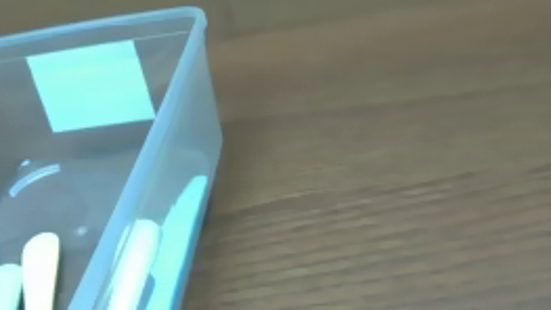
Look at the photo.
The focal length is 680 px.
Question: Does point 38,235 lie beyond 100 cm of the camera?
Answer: no

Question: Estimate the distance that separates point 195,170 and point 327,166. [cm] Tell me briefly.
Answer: Around 8.3 cm, point to point.

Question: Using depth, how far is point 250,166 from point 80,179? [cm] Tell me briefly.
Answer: Close to 12.5 cm.

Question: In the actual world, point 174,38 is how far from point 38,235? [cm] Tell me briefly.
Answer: Roughly 15.1 cm in a straight line.

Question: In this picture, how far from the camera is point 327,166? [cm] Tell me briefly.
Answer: Approximately 43.8 cm.

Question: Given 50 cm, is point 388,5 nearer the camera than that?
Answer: no

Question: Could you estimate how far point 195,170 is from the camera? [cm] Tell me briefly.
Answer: About 42.8 cm.

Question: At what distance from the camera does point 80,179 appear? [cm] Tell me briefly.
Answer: 48.5 cm, roughly.

